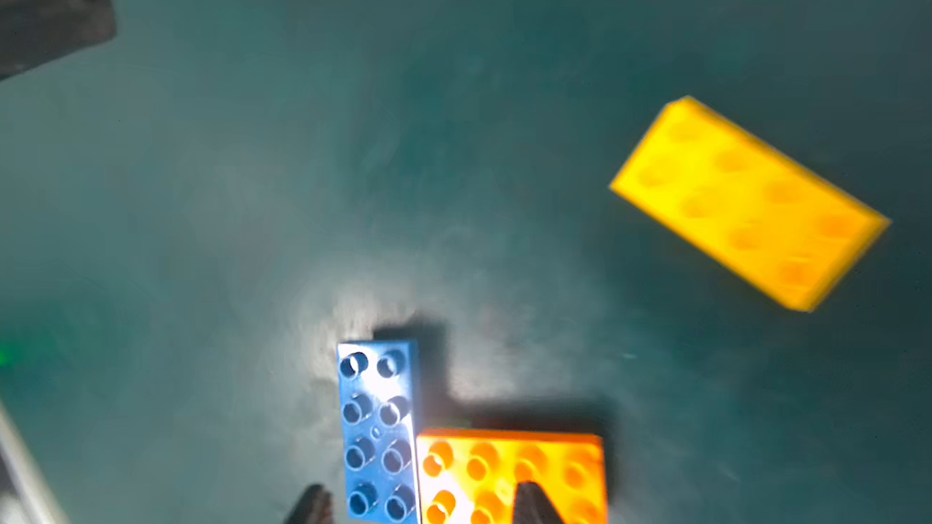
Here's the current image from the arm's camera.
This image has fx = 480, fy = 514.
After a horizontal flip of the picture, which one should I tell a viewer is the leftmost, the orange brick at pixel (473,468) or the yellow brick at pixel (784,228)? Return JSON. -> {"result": "the yellow brick"}
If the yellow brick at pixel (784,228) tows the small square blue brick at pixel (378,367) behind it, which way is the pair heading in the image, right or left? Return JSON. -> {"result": "right"}
